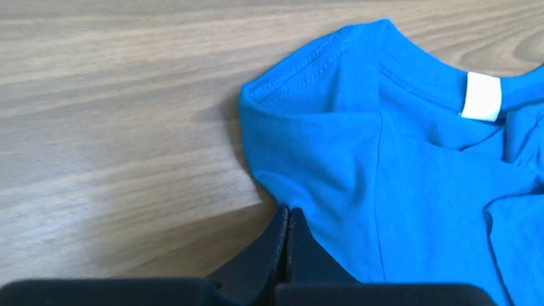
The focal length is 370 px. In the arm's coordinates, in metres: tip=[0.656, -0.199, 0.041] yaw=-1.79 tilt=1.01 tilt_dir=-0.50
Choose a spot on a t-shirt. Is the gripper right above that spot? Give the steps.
T-shirt: at (414, 191)
Where the gripper would land: (284, 214)
Error right in the picture: about 0.066 m
Error up in the picture: about 0.009 m
Picture right, in the arm's axes = (cos(yaw), sin(yaw)) = (cos(-1.79), sin(-1.79)) = (-0.217, -0.976)
Picture up, in the arm's axes = (-sin(yaw), cos(yaw)) = (0.976, -0.217)
Move = error right * picture right + error up * picture up = 0.066 * (-0.217, -0.976) + 0.009 * (0.976, -0.217) = (-0.006, -0.066) m
New position = tip + move = (0.656, -0.199) + (-0.006, -0.066) = (0.650, -0.265) m
Length of the move = sqrt((-0.006)^2 + (-0.066)^2) = 0.066 m
Lined up (within 0.02 m)? 0.066 >= 0.02, so no
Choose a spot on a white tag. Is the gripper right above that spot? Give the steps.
White tag: at (484, 93)
Where the gripper would land: (284, 214)
Error right in the picture: about 0.112 m
Error up in the picture: about 0.063 m
Picture right, in the arm's axes = (cos(yaw), sin(yaw)) = (cos(-1.79), sin(-1.79)) = (-0.217, -0.976)
Picture up, in the arm's axes = (-sin(yaw), cos(yaw)) = (0.976, -0.217)
Move = error right * picture right + error up * picture up = 0.112 * (-0.217, -0.976) + 0.063 * (0.976, -0.217) = (0.037, -0.123) m
New position = tip + move = (0.656, -0.199) + (0.037, -0.123) = (0.693, -0.322) m
Length of the move = sqrt(0.037^2 + (-0.123)^2) = 0.128 m
Lined up (within 0.02 m)? 0.128 >= 0.02, so no
